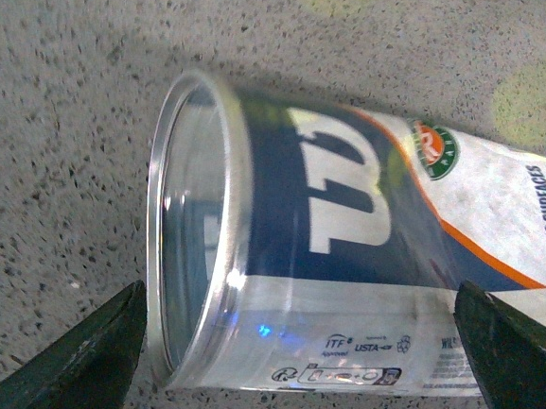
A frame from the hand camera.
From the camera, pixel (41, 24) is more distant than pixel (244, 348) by 46 millimeters.
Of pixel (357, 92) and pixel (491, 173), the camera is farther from pixel (357, 92).
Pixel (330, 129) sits 102 millimeters from the camera.
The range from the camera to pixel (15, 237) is 109 millimeters.
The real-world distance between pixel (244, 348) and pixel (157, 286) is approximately 54 millimeters.
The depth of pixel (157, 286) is 121 millimeters.
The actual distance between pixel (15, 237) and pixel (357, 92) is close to 153 millimeters.
